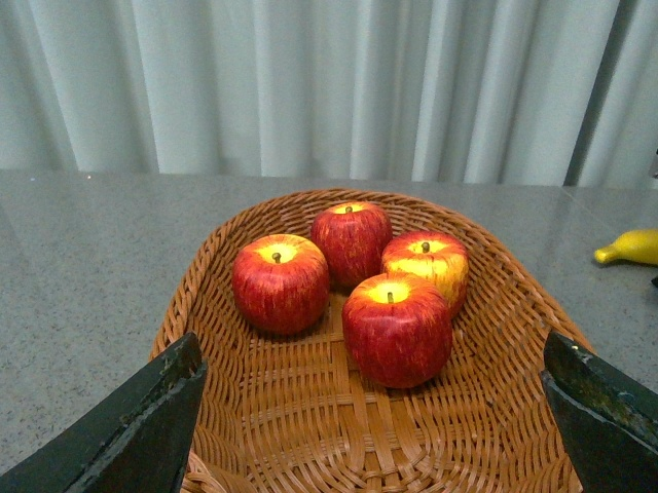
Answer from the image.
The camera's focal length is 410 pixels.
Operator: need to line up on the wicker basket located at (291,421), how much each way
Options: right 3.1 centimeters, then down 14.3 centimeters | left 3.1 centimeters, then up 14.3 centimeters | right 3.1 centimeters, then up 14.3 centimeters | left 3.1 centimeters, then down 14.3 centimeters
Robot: left 3.1 centimeters, then down 14.3 centimeters
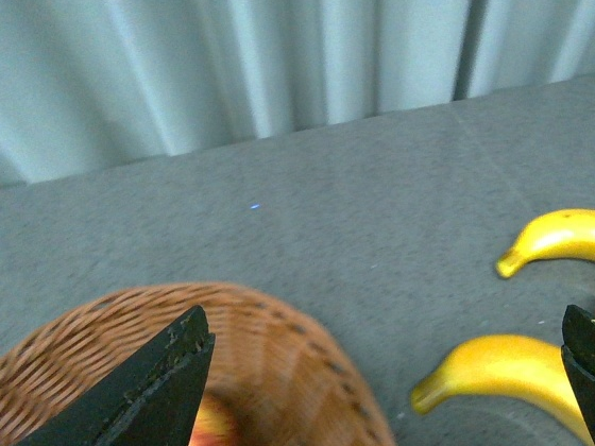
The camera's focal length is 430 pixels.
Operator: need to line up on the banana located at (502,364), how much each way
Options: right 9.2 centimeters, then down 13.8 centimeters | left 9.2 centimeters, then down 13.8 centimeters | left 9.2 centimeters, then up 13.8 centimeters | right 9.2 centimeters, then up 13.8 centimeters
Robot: right 9.2 centimeters, then down 13.8 centimeters
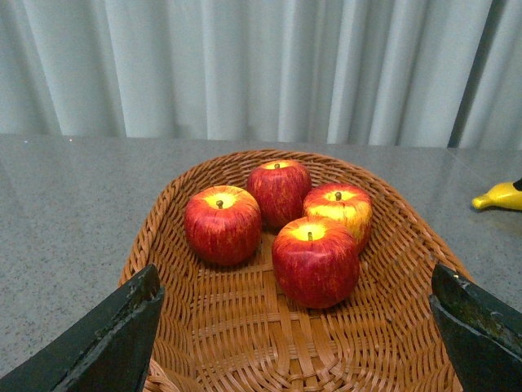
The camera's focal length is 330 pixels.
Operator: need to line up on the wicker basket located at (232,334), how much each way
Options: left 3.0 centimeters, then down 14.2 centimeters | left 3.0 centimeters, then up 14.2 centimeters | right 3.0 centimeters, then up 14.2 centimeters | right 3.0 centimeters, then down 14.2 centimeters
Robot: left 3.0 centimeters, then down 14.2 centimeters
